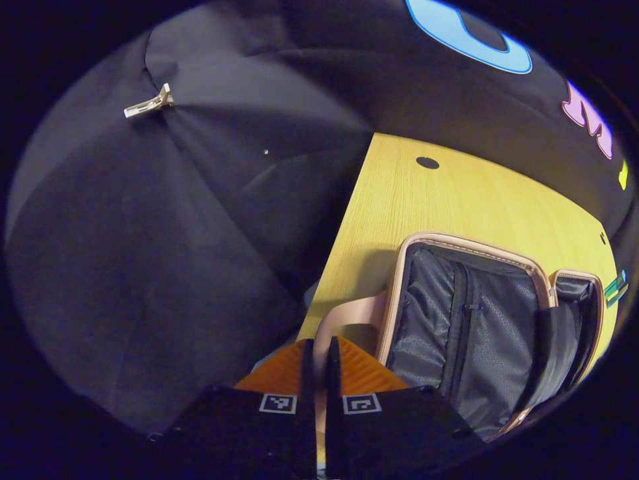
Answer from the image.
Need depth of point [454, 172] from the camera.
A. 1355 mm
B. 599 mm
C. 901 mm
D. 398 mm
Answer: D
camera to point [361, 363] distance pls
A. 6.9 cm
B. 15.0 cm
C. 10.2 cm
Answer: C
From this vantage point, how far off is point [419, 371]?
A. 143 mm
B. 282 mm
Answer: A
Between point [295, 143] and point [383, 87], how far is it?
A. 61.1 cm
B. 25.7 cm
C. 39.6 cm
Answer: B
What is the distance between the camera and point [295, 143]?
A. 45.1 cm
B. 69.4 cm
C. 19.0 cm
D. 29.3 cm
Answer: A
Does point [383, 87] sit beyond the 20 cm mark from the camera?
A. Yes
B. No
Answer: A
